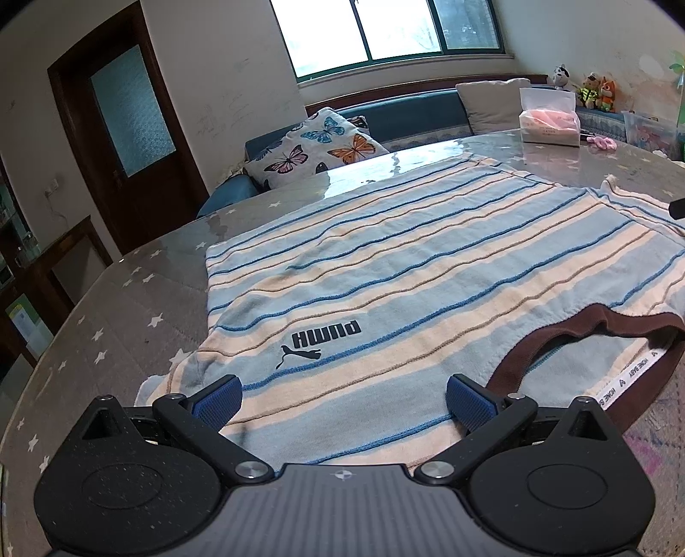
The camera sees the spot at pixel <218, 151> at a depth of 5.8 feet.
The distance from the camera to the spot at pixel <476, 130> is 5.5 feet.
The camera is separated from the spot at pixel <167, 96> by 4.8 feet.
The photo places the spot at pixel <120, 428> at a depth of 0.2 feet.
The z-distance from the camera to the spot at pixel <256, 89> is 5.2 feet.
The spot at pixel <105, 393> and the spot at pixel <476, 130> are 7.0 feet apart.
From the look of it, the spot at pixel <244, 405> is 0.6 feet from the camera.
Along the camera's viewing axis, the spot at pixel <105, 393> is 0.8 feet out.
